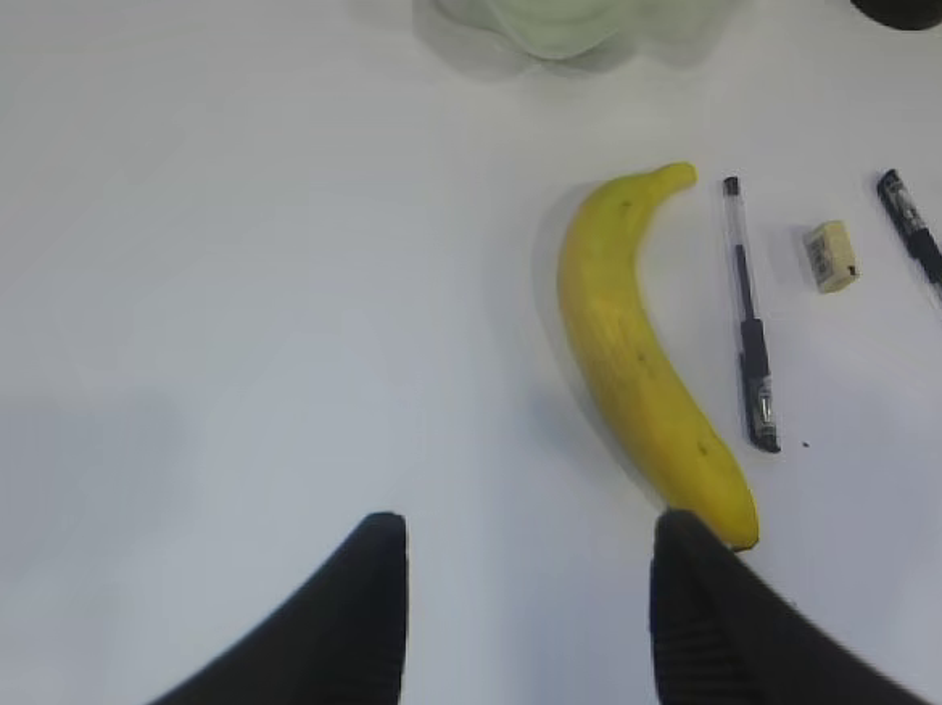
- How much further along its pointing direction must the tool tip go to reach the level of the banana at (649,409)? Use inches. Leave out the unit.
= 8.6
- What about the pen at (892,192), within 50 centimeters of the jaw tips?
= yes
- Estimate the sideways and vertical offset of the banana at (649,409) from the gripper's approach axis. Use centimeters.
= right: 5.6 / down: 7.3
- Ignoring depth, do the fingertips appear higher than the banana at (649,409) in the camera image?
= no
